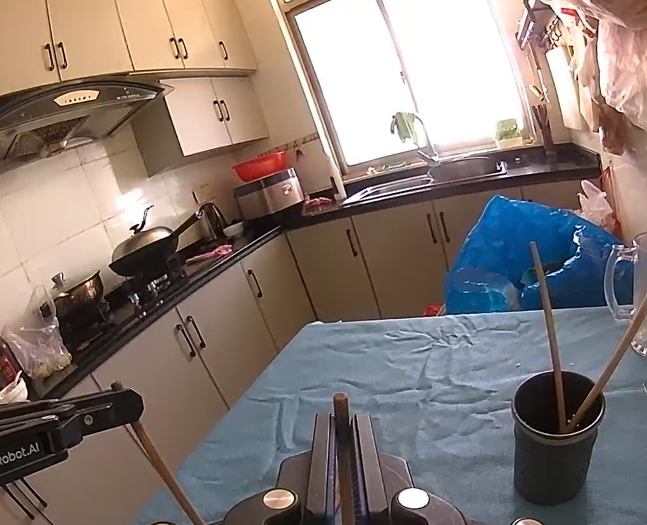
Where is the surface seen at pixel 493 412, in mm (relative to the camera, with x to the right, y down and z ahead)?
(200, 170, 383)

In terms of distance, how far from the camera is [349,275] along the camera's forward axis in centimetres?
180.4

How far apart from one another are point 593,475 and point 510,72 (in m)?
2.010

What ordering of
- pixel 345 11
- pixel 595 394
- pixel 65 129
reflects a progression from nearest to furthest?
pixel 595 394, pixel 65 129, pixel 345 11

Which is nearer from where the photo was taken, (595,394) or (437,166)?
(595,394)

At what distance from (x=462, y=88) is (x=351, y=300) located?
51.81 inches

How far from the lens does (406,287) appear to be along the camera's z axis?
169.3 cm

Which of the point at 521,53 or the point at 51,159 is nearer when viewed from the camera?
the point at 51,159

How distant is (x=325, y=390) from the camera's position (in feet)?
1.771

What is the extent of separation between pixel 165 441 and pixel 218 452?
0.772 meters

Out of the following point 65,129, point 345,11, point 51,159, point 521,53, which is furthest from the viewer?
point 345,11

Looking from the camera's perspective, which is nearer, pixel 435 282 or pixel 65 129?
pixel 65 129

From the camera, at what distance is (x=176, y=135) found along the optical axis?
164.7 cm

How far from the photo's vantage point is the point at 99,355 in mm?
939

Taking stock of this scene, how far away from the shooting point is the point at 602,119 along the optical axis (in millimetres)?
760

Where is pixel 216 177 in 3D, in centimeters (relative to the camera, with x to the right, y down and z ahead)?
(-66.1, -54.0, 225.1)

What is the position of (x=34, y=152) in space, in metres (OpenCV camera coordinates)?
(-1.173, -0.514, 1.172)

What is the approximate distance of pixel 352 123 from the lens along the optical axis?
86.14 inches

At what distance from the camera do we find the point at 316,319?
1.999 meters

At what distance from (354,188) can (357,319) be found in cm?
76.3

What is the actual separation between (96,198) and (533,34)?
2.068 metres

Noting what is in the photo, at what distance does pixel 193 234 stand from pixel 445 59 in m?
1.697

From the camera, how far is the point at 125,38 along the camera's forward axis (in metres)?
1.291
